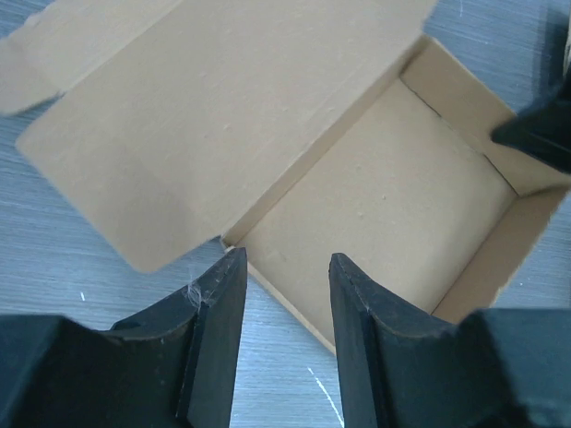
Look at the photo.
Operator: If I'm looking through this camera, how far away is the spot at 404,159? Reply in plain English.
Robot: Maybe 357 mm.
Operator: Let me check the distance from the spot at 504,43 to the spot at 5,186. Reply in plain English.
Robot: Close to 517 mm.
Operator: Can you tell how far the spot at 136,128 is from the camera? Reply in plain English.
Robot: Roughly 285 mm.
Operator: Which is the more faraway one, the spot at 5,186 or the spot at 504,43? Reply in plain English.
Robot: Looks like the spot at 504,43.
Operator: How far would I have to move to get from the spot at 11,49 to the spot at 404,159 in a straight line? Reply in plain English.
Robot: That's roughly 354 mm.
